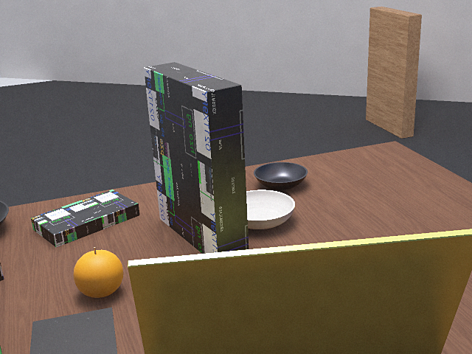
measured distance the box at pixel (84, 217) to the spot at (6, 89): 439 cm
the box at pixel (84, 217) distance to camera: 102 cm
farthest of the spot at (227, 113) and the bowl at pixel (268, 209): the bowl at pixel (268, 209)
